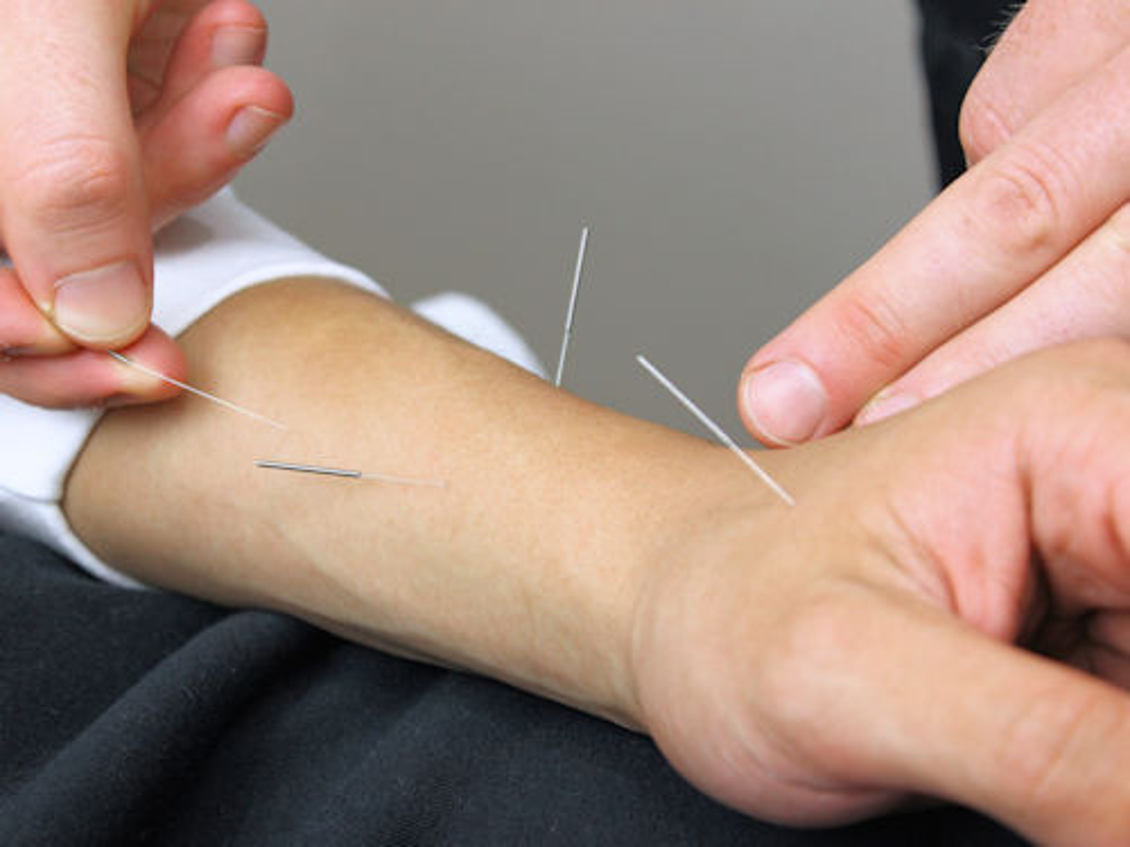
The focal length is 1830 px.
From the camera, how far is the acupuncture needle located at 346,473?
0.345 metres
Hey, which is nearer the camera, the point at 1052,394 or the point at 37,249?
the point at 1052,394
Where along the depth axis is the point at 37,123, counting from the camera?
0.333 metres
From the camera, how far is the point at 1067,549?
0.275 metres
